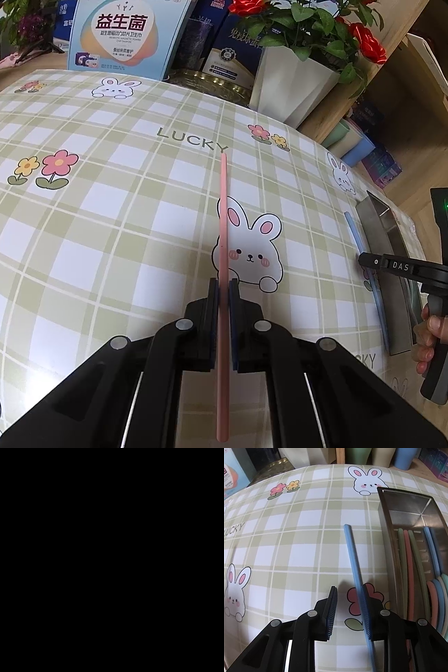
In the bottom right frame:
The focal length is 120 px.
> depth of the steel tray seen at (434, 518) relative to the surface at (440, 613), how much more
(A) 18 mm
(B) 82 mm
(C) 38 mm
(D) 8 mm
C
> What's the straight distance from the surface at (439, 630) over to the steel tray seen at (434, 518)?
(A) 151 mm
(B) 91 mm
(C) 250 mm
A
> Work out how far the blue utensil seen at (353, 558) is from the camera's viewpoint.
(A) 59 mm
(B) 145 mm
(C) 93 mm
(D) 227 mm
B
